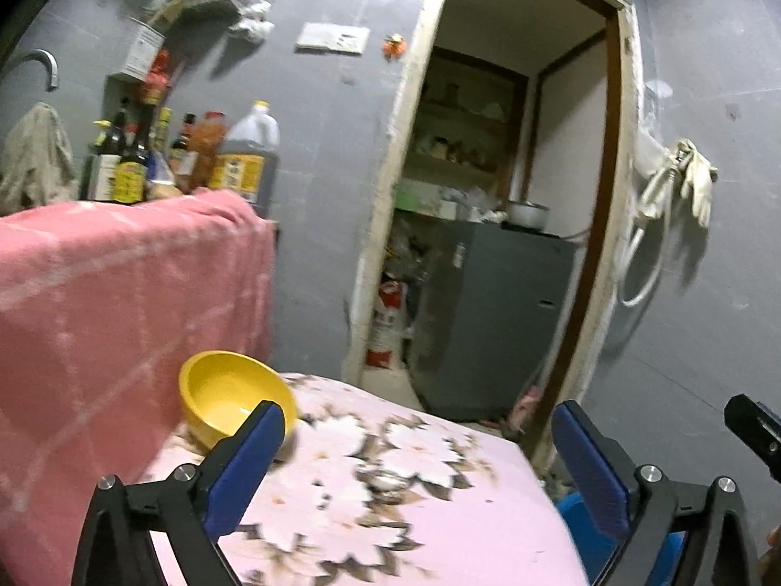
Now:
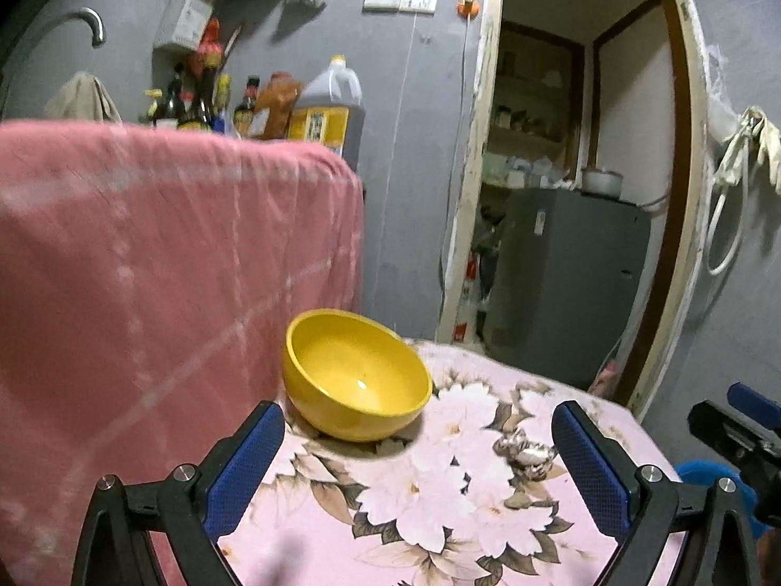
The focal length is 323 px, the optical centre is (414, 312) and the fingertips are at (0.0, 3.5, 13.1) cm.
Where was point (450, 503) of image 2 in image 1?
[306, 516]
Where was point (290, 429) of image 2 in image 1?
[189, 447]
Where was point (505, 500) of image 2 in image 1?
[357, 518]
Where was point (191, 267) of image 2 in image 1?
[106, 326]
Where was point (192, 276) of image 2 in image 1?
[108, 332]
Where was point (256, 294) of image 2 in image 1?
[160, 340]
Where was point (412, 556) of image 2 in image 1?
[265, 552]
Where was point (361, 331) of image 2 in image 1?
[247, 369]
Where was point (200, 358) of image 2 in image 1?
[116, 390]
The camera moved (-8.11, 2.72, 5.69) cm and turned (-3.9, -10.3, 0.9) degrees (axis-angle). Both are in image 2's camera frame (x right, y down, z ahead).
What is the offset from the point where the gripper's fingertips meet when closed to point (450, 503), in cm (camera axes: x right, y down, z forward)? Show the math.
In image 1: (306, 516)
Lens distortion: too large to triangulate
Depth ≈ 22.4 cm
Right of the camera ≈ 2.9 cm
Down from the camera ≈ 15.3 cm
Offset = (right, down, depth) - fingertips = (2.9, 15.3, 22.4) - (0.0, 3.5, 13.1) = (2.9, 11.8, 9.3) cm
If I closed now, would that point be between the fingertips? no
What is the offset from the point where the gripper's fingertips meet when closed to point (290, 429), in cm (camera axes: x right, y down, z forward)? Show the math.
In image 1: (189, 447)
Lens distortion: too large to triangulate
Depth ≈ 24.3 cm
Right of the camera ≈ -10.4 cm
Down from the camera ≈ 9.8 cm
Offset = (right, down, depth) - fingertips = (-10.4, 9.8, 24.3) - (0.0, 3.5, 13.1) = (-10.4, 6.3, 11.2) cm
If I closed now, would that point be between the fingertips? no
